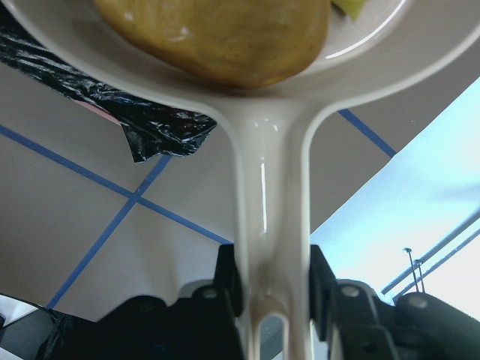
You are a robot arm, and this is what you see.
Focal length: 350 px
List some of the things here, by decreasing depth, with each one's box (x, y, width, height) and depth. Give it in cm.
black plastic bag: [0, 3, 216, 159], 28.2 cm
yellow food piece: [95, 0, 235, 88], 14.6 cm

